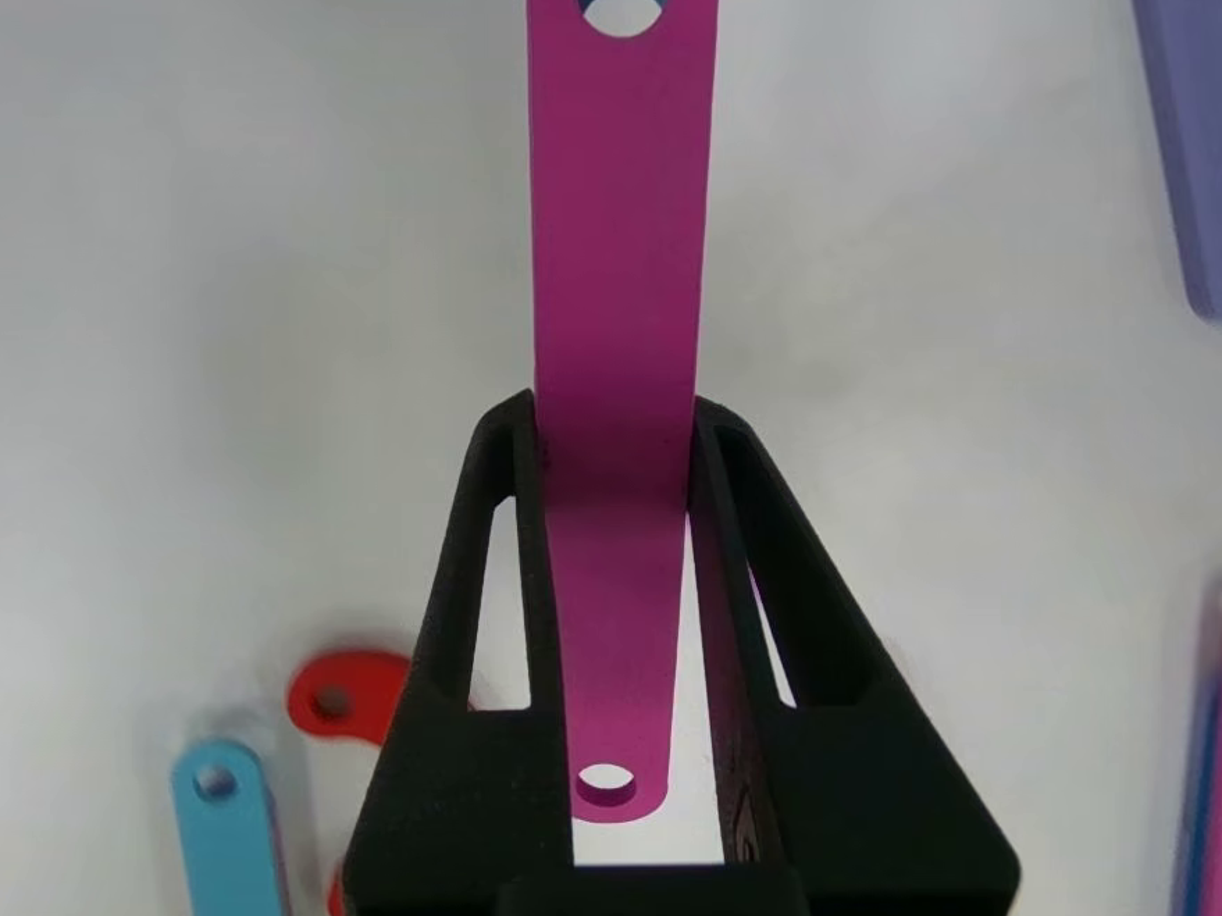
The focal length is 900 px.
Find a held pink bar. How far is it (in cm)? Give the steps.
Position in the image: (616, 316)
Endpoints: (535, 396), (694, 396)
Size in the image = 694 − 535 = 159 px
Actual size ≈ 2.1 cm
Depth = focal length × actual size / size in the image = 900 × 2.1 / 159 = 11.9 cm
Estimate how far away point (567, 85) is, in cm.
10.2
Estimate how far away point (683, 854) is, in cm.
22.3
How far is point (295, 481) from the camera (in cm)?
20.3
